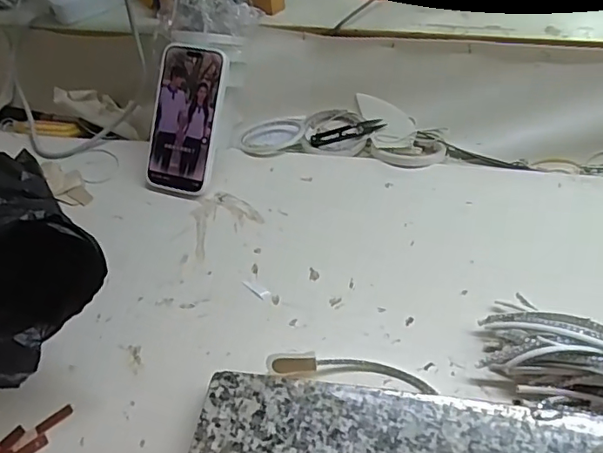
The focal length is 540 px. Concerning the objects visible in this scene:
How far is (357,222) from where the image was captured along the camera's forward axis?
583 millimetres

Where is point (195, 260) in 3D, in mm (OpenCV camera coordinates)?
(-112, 35, 564)

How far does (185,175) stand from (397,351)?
31.8 centimetres

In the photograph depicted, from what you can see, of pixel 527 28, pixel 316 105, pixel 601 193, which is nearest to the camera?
pixel 601 193

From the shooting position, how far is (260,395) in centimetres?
42.5

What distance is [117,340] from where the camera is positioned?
499 millimetres

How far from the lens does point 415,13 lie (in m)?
0.72

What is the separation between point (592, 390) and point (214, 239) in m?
0.38

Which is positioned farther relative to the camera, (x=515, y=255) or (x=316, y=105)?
(x=316, y=105)

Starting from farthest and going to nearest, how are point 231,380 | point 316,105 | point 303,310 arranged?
point 316,105 → point 303,310 → point 231,380

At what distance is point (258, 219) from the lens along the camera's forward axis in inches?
23.62

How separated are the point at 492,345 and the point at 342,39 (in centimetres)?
43.5

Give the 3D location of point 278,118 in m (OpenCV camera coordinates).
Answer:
(-0.032, -0.153, 0.757)

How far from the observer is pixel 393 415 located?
407 mm

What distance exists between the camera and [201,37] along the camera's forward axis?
0.64 meters

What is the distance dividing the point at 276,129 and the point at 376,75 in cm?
15.4

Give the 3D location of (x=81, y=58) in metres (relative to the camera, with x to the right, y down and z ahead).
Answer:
(-0.346, -0.264, 0.844)

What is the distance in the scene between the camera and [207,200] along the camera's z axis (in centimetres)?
62.3

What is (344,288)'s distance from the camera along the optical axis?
52.6cm

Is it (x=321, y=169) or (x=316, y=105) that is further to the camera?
(x=316, y=105)

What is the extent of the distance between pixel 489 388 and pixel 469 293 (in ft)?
0.33

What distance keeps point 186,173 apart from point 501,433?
423 mm
